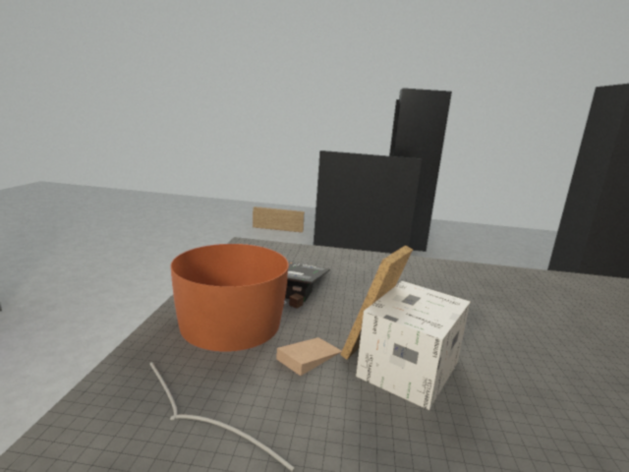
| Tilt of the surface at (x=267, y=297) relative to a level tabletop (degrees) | 87° |
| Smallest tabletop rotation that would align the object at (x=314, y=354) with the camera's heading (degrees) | 42° |
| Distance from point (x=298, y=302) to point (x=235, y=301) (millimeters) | 193 mm |
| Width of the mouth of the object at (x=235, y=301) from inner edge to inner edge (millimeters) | 181 mm |
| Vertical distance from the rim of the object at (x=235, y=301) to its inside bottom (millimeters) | 104 mm |
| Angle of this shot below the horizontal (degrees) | 18° |
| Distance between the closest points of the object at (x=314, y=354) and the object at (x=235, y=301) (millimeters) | 42 mm |
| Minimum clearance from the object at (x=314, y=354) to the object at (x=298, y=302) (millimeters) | 101 mm |
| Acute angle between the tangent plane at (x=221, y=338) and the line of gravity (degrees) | 7° |
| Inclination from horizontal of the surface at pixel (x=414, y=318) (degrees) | 0° |
